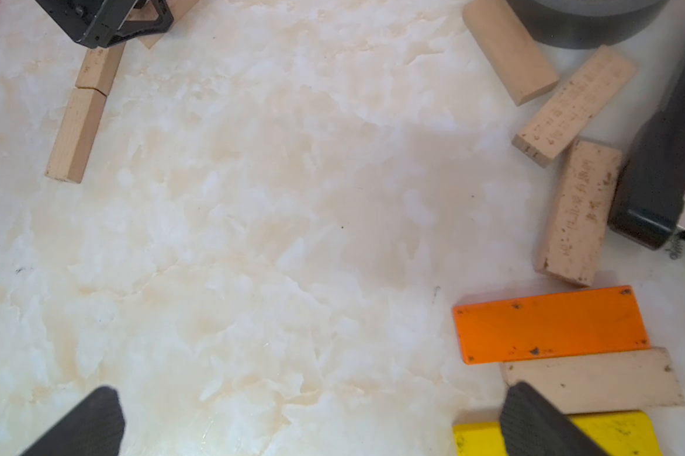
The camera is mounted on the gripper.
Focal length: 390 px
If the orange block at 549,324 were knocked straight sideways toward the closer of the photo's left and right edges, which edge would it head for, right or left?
right
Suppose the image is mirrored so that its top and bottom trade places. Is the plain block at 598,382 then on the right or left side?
right
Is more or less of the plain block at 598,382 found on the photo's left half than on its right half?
less
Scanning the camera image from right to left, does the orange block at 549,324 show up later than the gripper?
no
